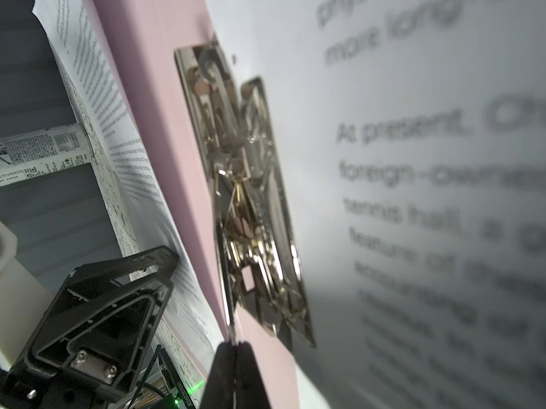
Operator: Can you tell how far point (251, 270) is from the camera?
1) 3.5 inches
2) 6.5 inches
Robot: 1)
Operator: Give the range difference of point (122, 394) relative to point (280, 259).
1) 6.5 inches
2) 1.7 inches
3) 3.3 inches
4) 0.9 inches
Robot: 3)
Operator: What's the camera's distance to point (374, 192)?
1) 1.0 inches
2) 1.8 inches
Robot: 2)
